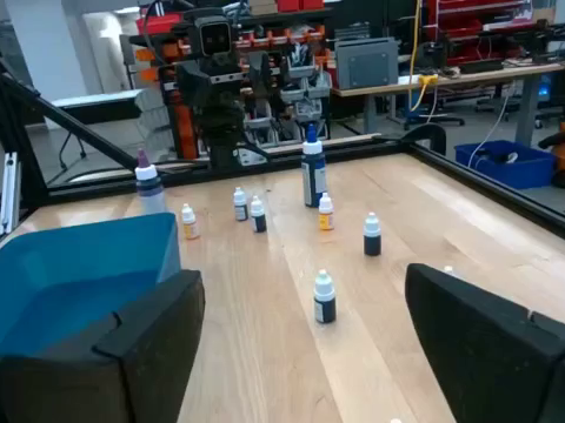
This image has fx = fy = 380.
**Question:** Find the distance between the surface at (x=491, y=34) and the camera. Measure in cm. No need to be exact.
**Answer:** 376 cm.

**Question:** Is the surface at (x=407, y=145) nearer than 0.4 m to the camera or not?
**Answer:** No.

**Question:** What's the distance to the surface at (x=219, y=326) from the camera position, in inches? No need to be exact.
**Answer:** 14 in.

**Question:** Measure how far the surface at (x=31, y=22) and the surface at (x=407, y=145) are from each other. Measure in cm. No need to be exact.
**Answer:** 423 cm.

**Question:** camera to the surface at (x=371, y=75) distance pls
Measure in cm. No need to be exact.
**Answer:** 225 cm.

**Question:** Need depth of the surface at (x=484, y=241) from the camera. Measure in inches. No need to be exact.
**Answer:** 17 in.

